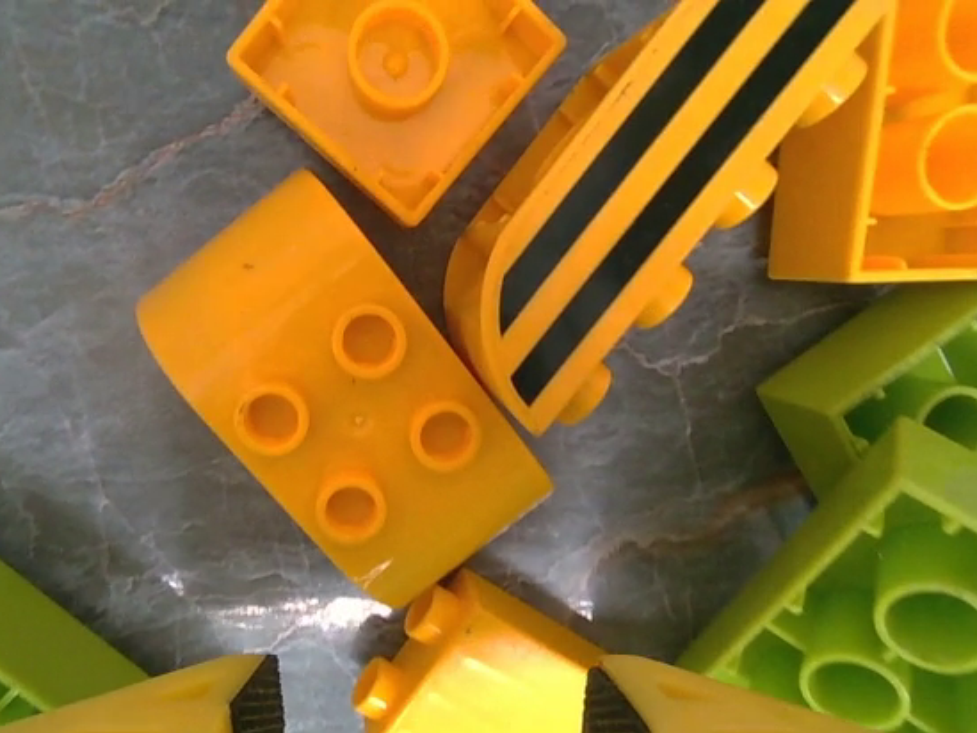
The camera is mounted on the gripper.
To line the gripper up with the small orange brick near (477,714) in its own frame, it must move 1.8 cm down.
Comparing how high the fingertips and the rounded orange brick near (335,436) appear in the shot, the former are lower.
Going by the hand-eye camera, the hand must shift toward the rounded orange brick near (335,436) up.
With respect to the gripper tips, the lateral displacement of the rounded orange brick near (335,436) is 1.3 cm left.
